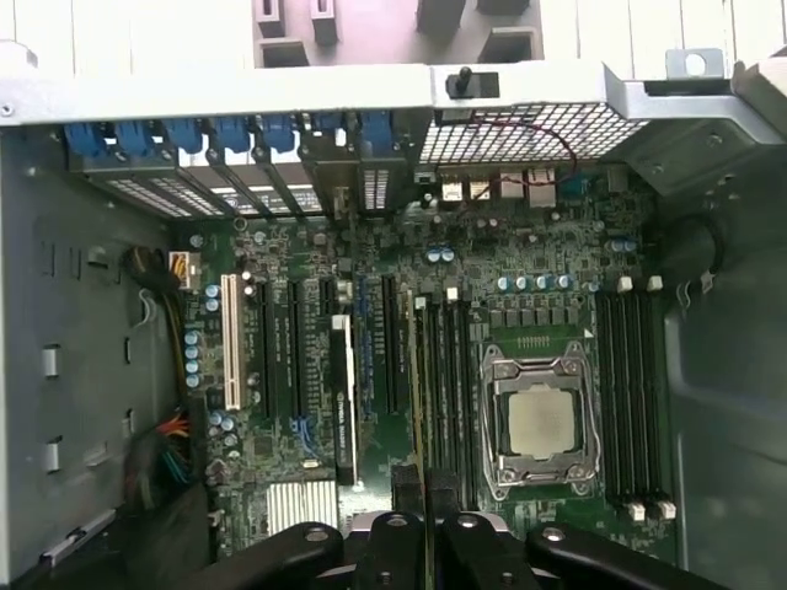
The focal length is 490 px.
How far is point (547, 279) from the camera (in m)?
0.328
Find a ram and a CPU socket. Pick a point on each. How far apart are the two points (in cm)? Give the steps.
Ram: at (417, 395), depth ≈ 31.7 cm
CPU socket: at (539, 419), depth ≈ 31.7 cm
Difference in the image plane ≈ 8.1 cm
Depth difference = 31.7 − 31.7 = 0.0 cm
Straight-line distance = √(difference in the image plane² + depth difference²) = √(8.1² + 0.0²) = 8.1 cm
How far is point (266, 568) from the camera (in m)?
0.094
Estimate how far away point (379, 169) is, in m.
0.229
